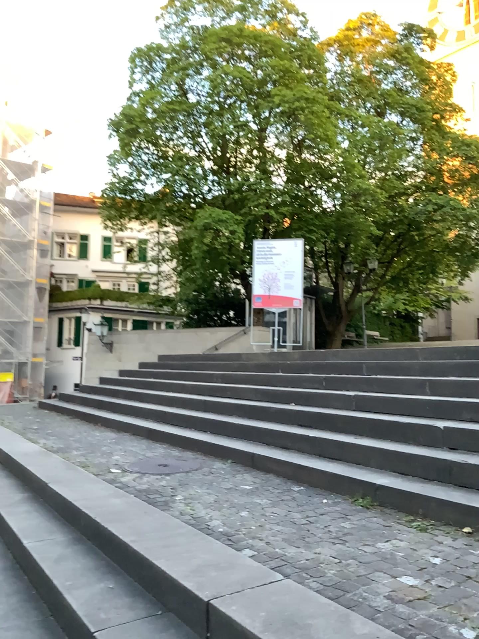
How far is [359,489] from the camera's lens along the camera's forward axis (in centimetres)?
333

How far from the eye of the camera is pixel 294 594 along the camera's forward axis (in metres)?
1.89

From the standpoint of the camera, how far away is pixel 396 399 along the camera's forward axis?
4406 millimetres

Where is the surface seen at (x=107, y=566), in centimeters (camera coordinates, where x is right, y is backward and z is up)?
(-62, -253, -121)

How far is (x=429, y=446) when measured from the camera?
354cm

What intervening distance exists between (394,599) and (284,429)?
9.56 ft

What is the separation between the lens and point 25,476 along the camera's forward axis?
14.1 feet

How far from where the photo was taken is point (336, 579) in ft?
6.75

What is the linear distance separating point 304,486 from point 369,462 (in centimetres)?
47

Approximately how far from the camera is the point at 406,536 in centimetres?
256

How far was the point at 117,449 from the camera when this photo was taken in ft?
16.0

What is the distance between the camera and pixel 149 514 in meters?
2.86

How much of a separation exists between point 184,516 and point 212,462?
1554 millimetres

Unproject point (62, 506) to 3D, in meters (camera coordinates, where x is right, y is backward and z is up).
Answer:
(-1.17, -3.52, -1.29)

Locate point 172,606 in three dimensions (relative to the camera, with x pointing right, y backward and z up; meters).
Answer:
(-0.25, -2.01, -1.11)
